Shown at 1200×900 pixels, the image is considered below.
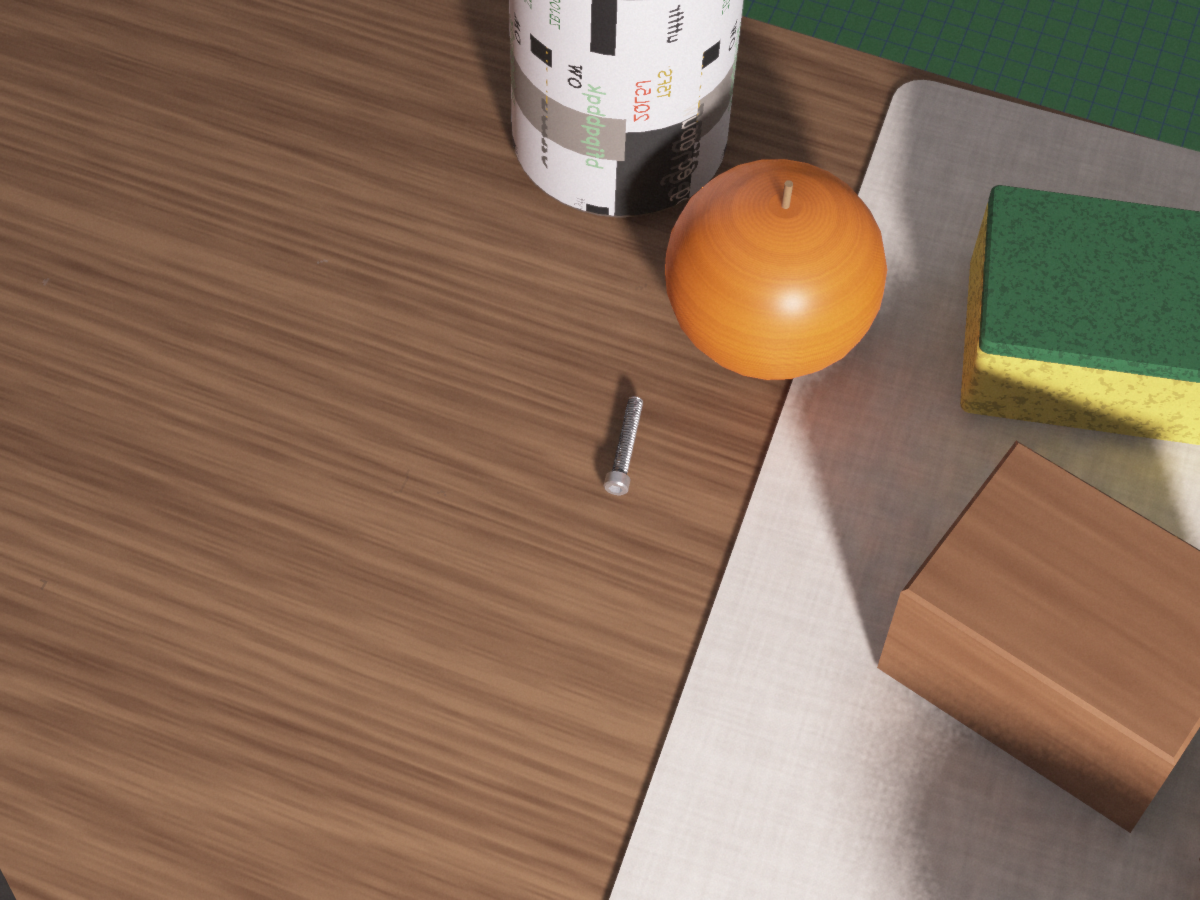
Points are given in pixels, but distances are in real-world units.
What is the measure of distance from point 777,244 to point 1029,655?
0.469 feet

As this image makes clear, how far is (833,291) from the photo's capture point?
0.603 m

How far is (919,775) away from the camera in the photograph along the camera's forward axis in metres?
0.577

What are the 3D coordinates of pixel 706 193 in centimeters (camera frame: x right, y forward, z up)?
(3.2, 61.9, 7.8)

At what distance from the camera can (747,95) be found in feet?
2.344

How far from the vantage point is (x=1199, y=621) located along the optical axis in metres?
0.549

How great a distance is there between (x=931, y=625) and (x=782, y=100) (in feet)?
0.767

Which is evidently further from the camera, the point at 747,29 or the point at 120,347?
the point at 747,29

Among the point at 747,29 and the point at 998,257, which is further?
the point at 747,29

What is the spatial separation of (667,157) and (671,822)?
0.218 meters

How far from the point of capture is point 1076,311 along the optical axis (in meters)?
0.616

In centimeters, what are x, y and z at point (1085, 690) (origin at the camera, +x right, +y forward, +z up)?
(12.8, 53.8, -6.4)

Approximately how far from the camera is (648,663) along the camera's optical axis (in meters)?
0.596

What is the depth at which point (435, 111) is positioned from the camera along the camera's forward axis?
70.7 centimetres

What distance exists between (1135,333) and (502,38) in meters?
0.253

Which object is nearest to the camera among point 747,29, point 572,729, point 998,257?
point 572,729

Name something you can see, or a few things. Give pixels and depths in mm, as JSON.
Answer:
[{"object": "block", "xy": [1059, 634], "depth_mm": 546}]

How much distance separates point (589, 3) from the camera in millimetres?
597
